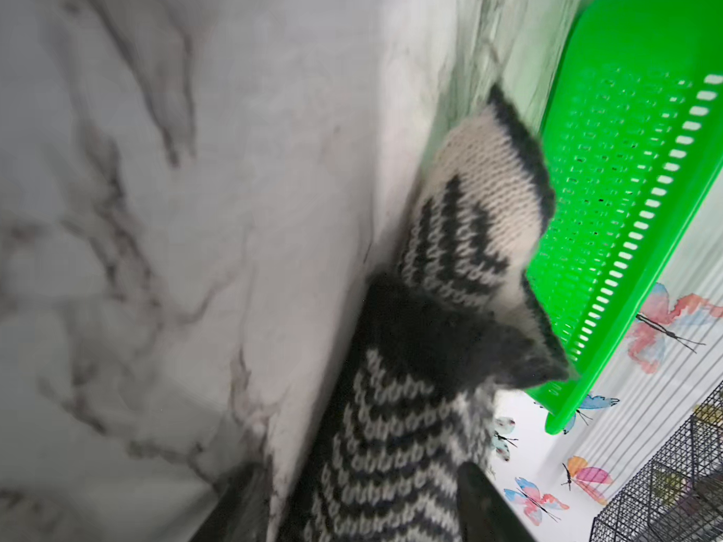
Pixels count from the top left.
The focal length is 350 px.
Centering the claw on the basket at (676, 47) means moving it 17.1 cm to the right and 10.7 cm up.
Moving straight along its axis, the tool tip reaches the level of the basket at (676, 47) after 15.7 cm.
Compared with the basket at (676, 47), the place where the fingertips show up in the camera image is lower.
